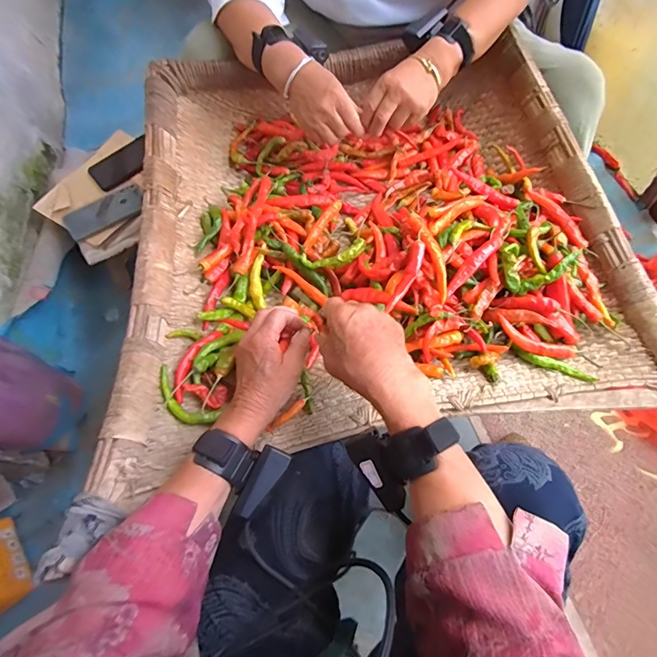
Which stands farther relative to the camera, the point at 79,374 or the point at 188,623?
the point at 79,374

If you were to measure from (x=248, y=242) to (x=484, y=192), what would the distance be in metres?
0.340

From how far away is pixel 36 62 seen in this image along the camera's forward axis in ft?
4.092

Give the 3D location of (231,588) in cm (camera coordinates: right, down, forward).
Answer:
(-9.2, 25.4, 41.4)

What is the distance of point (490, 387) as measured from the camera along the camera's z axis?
0.483 meters

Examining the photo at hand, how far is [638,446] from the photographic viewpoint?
2.558ft

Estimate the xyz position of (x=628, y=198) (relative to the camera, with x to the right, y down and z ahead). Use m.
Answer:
(0.791, -0.342, 1.020)

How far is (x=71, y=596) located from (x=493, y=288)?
1.595 feet

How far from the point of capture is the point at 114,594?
12.42 inches

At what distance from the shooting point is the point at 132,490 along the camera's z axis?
16.21 inches

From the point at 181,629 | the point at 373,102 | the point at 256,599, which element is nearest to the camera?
the point at 181,629

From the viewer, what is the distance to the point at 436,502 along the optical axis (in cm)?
30.7

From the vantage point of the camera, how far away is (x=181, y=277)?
550 millimetres

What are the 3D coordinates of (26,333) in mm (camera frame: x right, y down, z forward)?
(-603, 9, 889)

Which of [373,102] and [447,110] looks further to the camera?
[447,110]

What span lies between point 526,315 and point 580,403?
12.1cm

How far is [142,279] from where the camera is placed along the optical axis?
19.58 inches

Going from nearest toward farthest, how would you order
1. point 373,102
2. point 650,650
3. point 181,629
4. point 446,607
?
1. point 446,607
2. point 181,629
3. point 373,102
4. point 650,650

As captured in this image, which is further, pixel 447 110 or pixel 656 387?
pixel 447 110

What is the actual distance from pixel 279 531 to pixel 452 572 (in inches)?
8.16

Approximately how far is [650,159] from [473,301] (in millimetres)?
874

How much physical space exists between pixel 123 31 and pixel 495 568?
6.508ft

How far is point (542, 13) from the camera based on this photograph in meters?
1.142
